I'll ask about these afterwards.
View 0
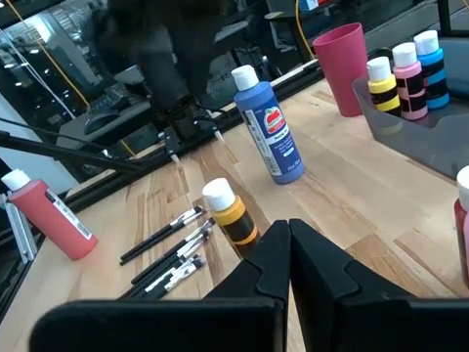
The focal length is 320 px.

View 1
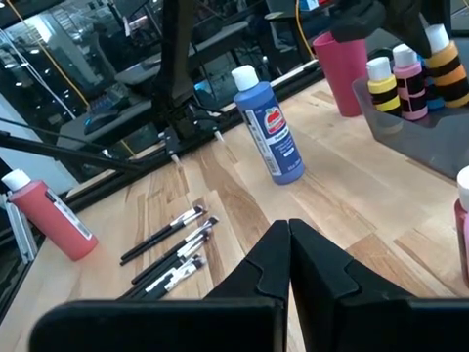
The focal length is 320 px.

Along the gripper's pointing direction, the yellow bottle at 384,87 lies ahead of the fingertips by 317 millimeters.
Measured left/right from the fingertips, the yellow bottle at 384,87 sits 141 millimeters to the right.
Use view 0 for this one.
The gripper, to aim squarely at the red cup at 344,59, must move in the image up.
